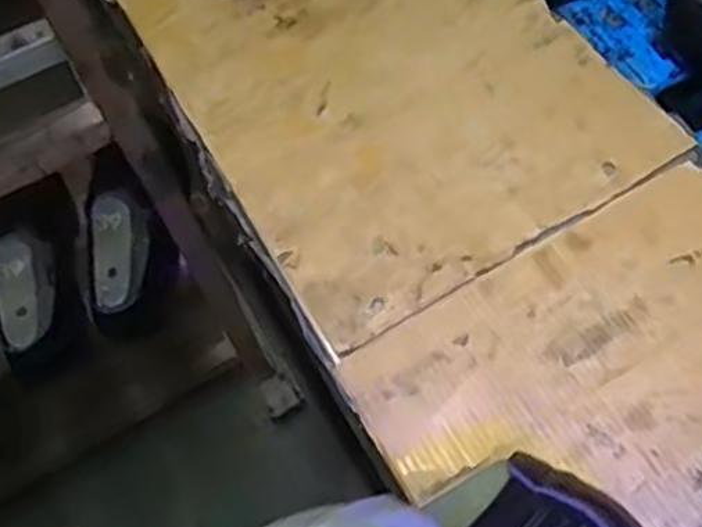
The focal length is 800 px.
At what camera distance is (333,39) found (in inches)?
20.48

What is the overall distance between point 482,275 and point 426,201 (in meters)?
0.06

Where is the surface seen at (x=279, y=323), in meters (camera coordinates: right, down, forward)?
(-0.095, 0.080, 1.118)

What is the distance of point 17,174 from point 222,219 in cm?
68.0

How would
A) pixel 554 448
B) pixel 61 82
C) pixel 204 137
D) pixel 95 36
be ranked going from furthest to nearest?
pixel 61 82, pixel 95 36, pixel 204 137, pixel 554 448

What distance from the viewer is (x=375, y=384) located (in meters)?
0.40

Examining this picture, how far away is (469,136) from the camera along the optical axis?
466 millimetres

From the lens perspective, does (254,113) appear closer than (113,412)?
Yes

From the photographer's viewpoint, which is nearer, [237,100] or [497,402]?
[497,402]

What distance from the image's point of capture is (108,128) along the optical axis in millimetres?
611

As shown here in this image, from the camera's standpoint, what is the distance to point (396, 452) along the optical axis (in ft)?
1.24

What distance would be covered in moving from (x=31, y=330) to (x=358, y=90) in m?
0.38

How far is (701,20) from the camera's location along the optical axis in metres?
0.47

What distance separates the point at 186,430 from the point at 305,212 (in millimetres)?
667

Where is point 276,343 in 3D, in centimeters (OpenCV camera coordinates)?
(-9.6, 10.4, 109.4)

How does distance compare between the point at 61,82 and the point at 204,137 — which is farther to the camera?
the point at 61,82

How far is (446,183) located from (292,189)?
8.8 centimetres

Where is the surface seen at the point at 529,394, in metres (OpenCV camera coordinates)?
(0.086, 0.062, 0.384)

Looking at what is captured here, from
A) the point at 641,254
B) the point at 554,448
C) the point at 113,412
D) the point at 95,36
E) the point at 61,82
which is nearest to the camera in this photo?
the point at 554,448

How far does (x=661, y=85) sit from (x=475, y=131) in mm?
153

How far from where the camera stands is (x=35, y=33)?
0.67 metres

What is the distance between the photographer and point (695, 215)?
424 millimetres

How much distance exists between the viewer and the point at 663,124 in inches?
17.88
